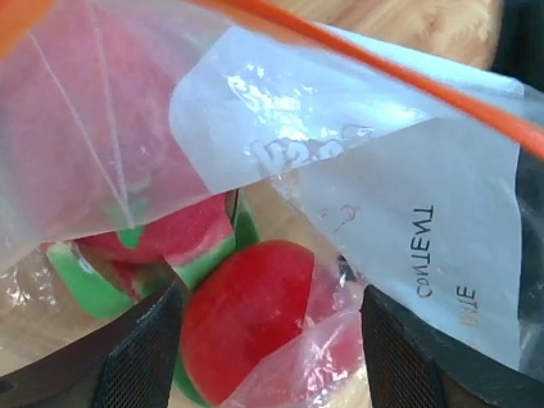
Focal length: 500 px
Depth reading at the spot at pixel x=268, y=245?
21.0cm

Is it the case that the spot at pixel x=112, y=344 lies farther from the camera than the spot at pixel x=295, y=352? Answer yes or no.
no

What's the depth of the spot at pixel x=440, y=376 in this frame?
8.2cm

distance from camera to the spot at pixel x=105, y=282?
20.6cm

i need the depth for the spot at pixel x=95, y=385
7.9cm

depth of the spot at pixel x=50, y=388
7.5cm

